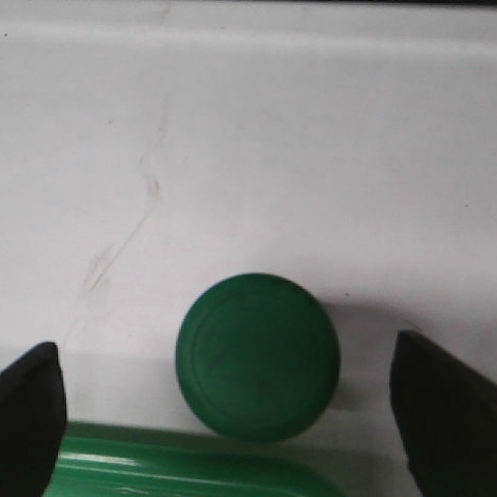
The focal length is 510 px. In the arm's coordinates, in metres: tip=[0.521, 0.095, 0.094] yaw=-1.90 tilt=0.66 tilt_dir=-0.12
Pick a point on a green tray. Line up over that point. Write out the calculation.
Green tray: pixel (98, 465)
Spot straight below the gripper: (233, 375)
Offset right in the picture ≈ -0.047 m
Offset up in the picture ≈ -0.023 m
Picture right, in the arm's axes = (cos(yaw), sin(yaw)) = (cos(-1.90), sin(-1.90)) = (-0.323, -0.946)
Picture up, in the arm's axes = (-sin(yaw), cos(yaw)) = (0.946, -0.323)
Move = offset right × picture right + offset up × picture up = -0.047 × (-0.323, -0.946) + (-0.023) × (0.946, -0.323) = (-0.007, 0.052) m
Target = tip + move = (0.521, 0.095) + (-0.007, 0.052) = (0.514, 0.147) m
Length of the move = √((-0.007)² + 0.052²) = 0.052 m
Lined up already (within 0.02 m)? 0.052 ≥ 0.02, so no
